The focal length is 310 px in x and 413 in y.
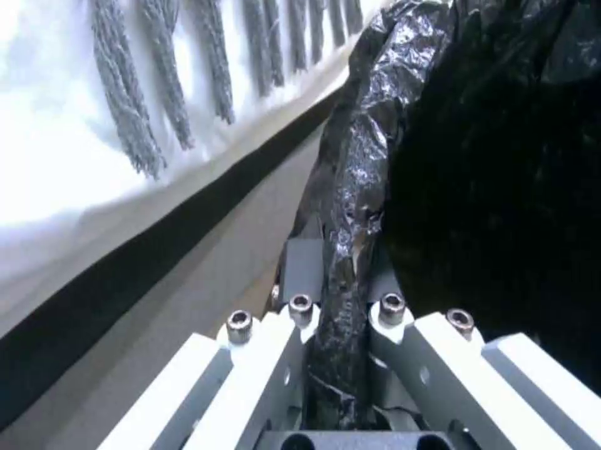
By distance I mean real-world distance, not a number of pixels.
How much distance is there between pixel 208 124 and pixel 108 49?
0.09m

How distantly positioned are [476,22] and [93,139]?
0.675 feet

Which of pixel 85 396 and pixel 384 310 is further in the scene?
pixel 85 396

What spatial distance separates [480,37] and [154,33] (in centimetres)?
18.7

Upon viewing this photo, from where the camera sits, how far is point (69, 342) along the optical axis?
0.861 ft

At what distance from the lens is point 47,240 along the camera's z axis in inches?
6.85

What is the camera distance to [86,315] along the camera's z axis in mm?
268

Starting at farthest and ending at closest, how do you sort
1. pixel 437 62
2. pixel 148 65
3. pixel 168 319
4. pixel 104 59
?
pixel 168 319 > pixel 148 65 > pixel 104 59 > pixel 437 62

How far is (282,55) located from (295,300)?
252mm

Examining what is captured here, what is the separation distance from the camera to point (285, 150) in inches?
20.71

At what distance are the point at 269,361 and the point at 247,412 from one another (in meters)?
0.01

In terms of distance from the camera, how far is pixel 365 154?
0.357 feet

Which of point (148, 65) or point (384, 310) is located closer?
point (384, 310)

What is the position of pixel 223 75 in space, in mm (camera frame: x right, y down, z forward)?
(-63, -91, 245)

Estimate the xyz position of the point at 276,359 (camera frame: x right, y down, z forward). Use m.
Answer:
(-0.007, 0.026, 0.080)

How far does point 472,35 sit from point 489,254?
0.381 ft

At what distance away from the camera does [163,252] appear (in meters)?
0.33

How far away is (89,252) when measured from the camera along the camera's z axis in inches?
8.78

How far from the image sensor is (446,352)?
7.6cm

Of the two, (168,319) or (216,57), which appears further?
(168,319)

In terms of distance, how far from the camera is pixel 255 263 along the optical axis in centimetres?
57.6

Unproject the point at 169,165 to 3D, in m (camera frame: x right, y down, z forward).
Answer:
(-0.099, -0.034, 0.228)

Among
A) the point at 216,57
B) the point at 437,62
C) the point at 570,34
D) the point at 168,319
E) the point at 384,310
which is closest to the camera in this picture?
the point at 384,310
